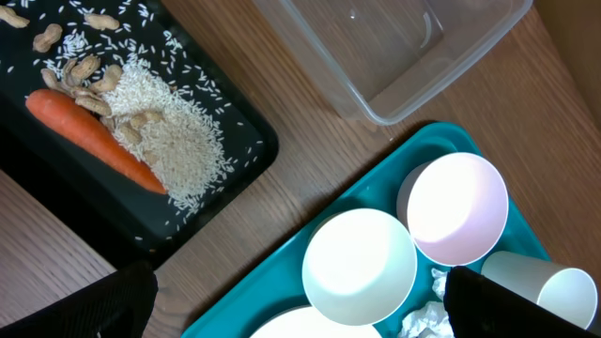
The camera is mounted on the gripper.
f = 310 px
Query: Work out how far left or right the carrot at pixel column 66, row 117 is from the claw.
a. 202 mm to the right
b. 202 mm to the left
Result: b. 202 mm to the left
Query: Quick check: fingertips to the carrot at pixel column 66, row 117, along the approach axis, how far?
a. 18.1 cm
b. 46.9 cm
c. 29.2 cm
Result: a. 18.1 cm
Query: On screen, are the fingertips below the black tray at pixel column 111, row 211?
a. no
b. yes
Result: b. yes
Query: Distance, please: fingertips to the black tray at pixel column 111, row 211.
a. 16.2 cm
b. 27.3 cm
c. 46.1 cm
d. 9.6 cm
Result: b. 27.3 cm
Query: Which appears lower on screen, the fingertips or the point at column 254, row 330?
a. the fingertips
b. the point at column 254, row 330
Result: b. the point at column 254, row 330
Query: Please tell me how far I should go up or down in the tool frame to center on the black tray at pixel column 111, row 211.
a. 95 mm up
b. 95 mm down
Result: b. 95 mm down
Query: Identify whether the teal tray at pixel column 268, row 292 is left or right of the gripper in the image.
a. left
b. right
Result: a. left
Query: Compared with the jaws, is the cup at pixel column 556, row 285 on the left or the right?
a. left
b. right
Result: b. right
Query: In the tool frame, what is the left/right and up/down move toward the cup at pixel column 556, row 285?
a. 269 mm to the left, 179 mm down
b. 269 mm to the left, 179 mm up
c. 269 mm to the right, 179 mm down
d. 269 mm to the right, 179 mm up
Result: c. 269 mm to the right, 179 mm down
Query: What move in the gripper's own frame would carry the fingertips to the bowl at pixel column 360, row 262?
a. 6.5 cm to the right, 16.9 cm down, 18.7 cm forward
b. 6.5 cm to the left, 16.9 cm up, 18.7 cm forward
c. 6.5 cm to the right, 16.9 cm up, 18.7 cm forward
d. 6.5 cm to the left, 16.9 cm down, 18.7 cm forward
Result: a. 6.5 cm to the right, 16.9 cm down, 18.7 cm forward
